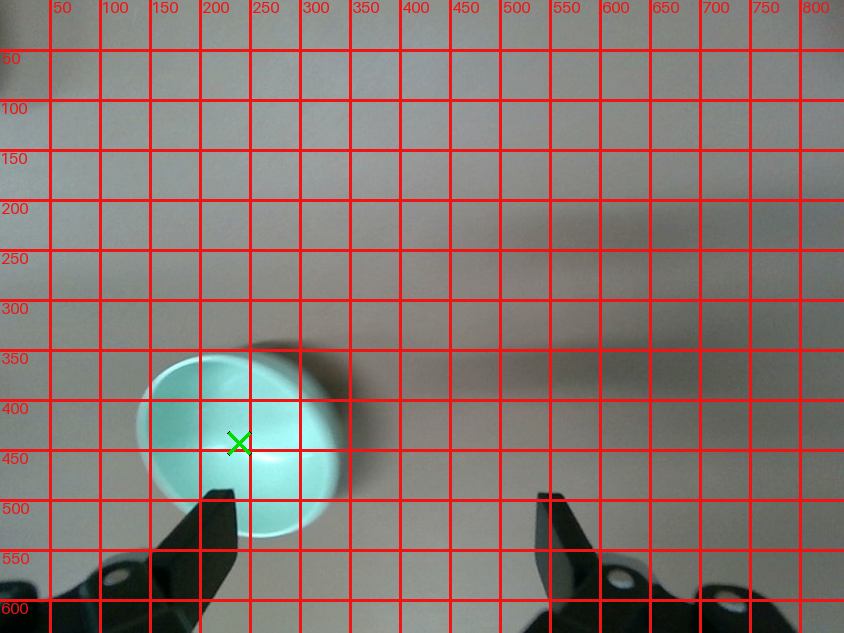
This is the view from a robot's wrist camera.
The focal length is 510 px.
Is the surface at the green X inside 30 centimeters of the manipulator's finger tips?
yes

